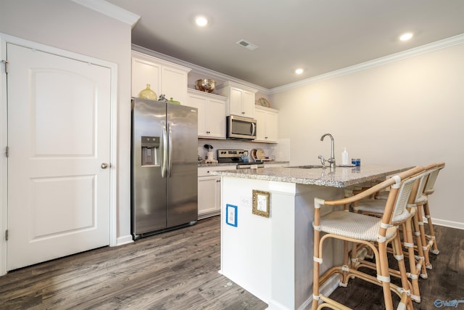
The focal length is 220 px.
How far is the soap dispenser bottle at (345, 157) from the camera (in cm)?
275.2
